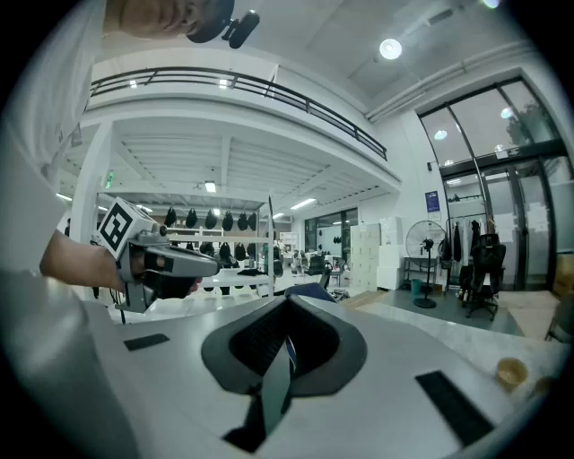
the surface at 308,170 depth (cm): 270.7
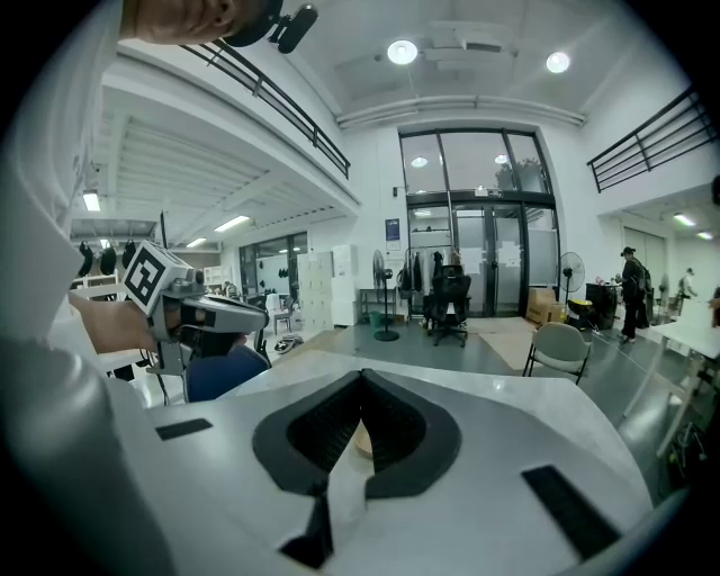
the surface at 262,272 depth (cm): 508.4
